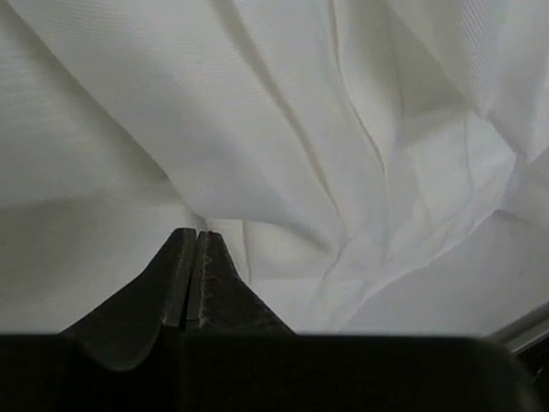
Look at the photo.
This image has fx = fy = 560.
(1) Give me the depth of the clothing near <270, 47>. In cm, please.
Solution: 18.6 centimetres.
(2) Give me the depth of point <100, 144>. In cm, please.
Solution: 18.0 centimetres.
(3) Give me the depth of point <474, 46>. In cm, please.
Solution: 17.0 centimetres.
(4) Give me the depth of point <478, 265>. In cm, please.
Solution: 39.7 centimetres.
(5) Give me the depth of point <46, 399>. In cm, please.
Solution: 3.6 centimetres.
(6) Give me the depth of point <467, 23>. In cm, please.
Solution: 16.4 centimetres.
